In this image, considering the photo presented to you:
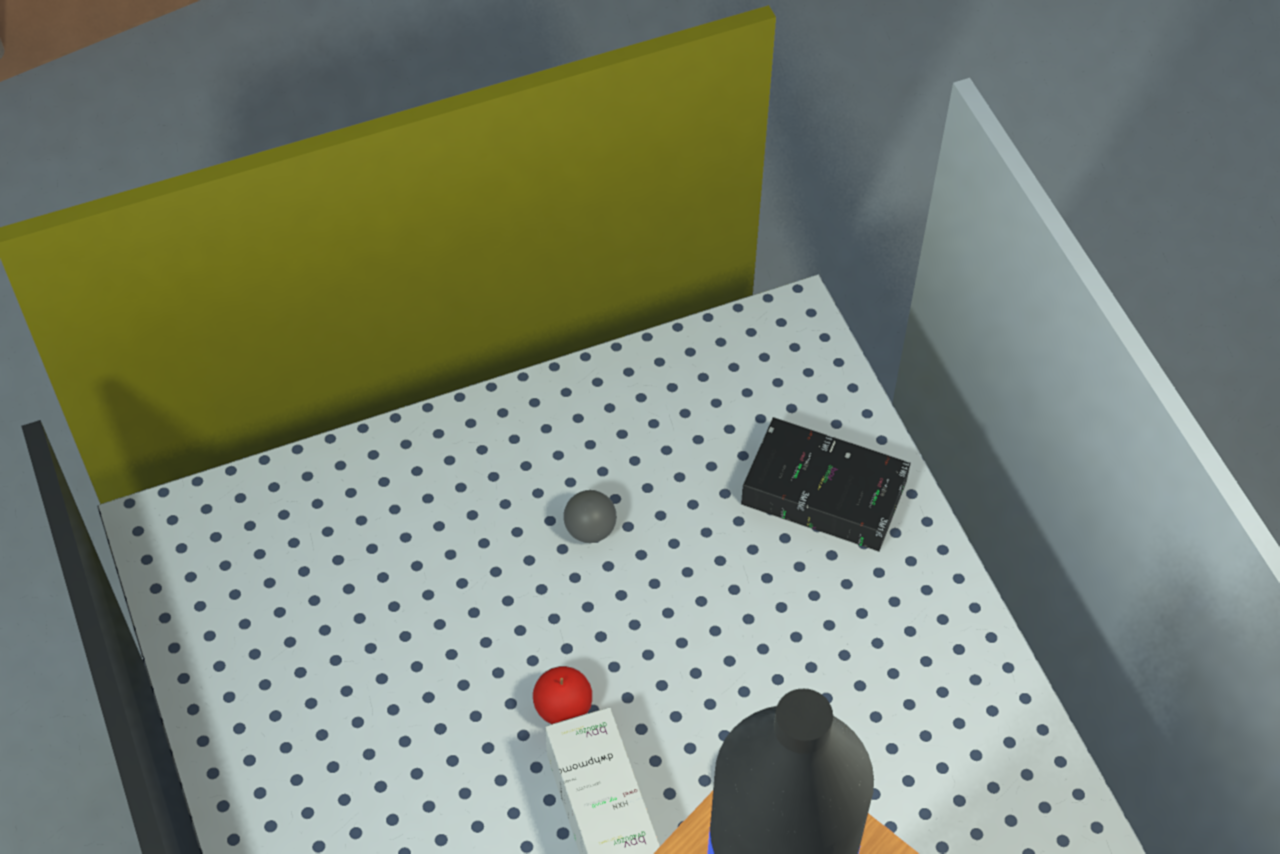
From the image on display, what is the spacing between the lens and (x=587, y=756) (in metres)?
2.00

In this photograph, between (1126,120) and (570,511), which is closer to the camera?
(570,511)

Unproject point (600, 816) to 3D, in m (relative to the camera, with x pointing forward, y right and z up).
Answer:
(1.961, -0.038, -0.370)

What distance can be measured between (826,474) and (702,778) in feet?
1.19

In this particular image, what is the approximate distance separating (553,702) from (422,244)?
612 millimetres

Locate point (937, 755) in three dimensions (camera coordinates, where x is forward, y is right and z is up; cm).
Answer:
(207.3, 29.9, -33.0)

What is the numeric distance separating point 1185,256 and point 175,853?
190.7 centimetres

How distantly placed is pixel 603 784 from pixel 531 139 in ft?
2.45

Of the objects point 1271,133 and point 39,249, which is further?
point 1271,133

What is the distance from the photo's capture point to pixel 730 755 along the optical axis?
1128 mm

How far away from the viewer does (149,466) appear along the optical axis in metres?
2.52

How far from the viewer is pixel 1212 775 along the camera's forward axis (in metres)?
2.16

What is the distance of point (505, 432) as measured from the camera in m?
2.29

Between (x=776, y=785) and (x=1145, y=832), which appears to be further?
(x=1145, y=832)

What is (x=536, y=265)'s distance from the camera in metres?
2.50

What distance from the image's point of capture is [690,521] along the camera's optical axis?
2223 mm

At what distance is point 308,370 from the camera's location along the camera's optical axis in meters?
2.49

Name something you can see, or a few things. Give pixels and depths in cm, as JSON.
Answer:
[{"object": "bottle", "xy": [791, 782], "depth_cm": 109.1}]
